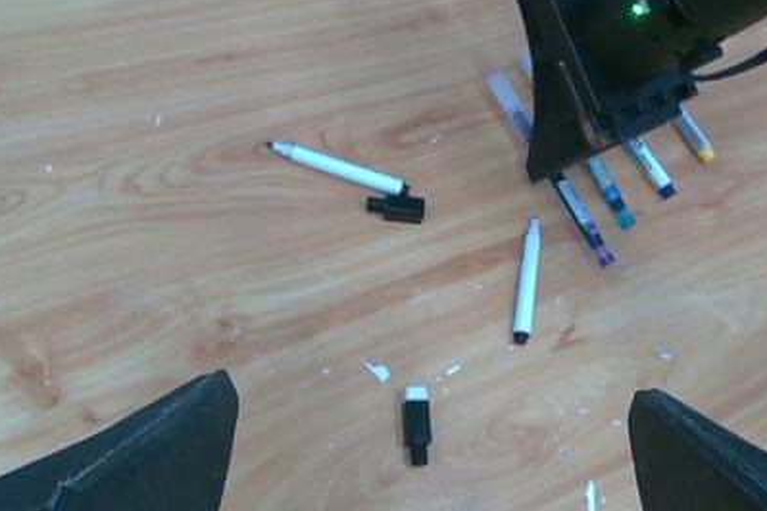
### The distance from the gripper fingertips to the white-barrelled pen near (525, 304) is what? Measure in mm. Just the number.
293

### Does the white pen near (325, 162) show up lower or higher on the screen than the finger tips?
higher

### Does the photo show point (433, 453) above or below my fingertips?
below

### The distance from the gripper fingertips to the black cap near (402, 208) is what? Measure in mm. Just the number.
295

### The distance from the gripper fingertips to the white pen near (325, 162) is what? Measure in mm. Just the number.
310

